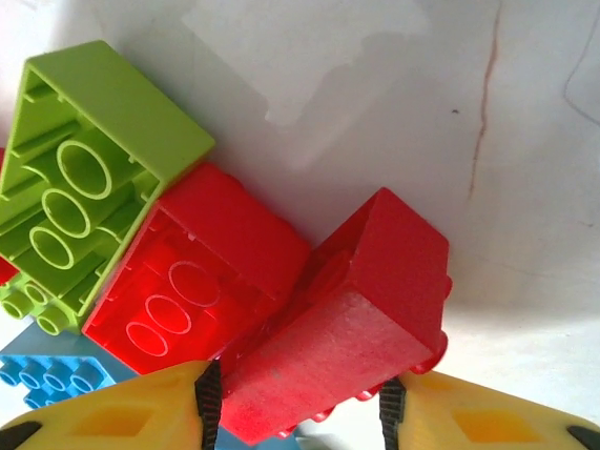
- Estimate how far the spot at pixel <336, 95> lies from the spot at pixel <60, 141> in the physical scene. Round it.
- 0.06 meters.
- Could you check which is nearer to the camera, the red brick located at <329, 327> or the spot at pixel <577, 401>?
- The red brick located at <329, 327>.
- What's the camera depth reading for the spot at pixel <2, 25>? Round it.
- 0.10 meters.
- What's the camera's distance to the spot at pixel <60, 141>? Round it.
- 0.09 meters.
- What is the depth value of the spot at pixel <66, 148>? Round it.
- 0.08 meters.
